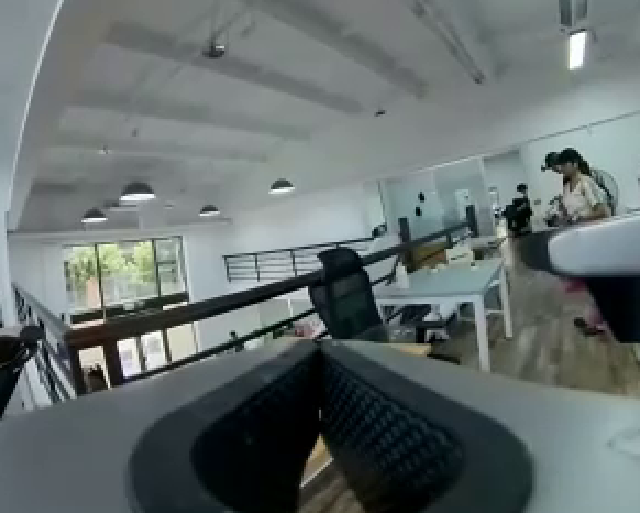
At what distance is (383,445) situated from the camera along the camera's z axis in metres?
0.087

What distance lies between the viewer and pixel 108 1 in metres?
0.904

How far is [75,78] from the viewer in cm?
139.9

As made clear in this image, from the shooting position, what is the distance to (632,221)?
0.128m

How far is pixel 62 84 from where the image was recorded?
142.0 centimetres

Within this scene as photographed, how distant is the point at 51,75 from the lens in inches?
51.31

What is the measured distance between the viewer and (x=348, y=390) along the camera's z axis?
0.099 metres
